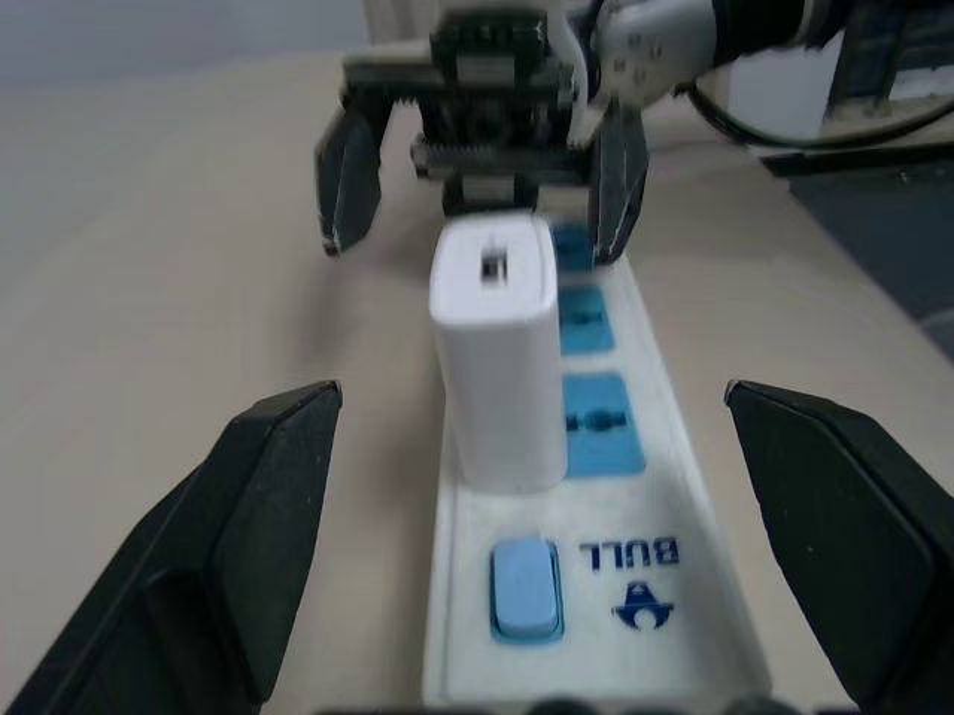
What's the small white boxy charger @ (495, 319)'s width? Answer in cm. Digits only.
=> 2.2
